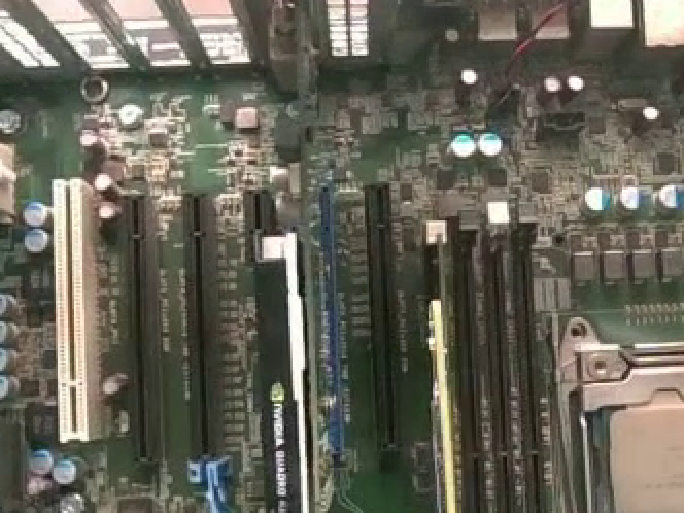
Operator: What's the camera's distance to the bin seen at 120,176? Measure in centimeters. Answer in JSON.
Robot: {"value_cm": null}
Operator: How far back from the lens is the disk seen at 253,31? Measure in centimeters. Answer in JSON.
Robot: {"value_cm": null}
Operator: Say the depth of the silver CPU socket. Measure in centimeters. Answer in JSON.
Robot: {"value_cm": 26.5}
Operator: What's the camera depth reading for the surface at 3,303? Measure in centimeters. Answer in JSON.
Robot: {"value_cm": 27.7}
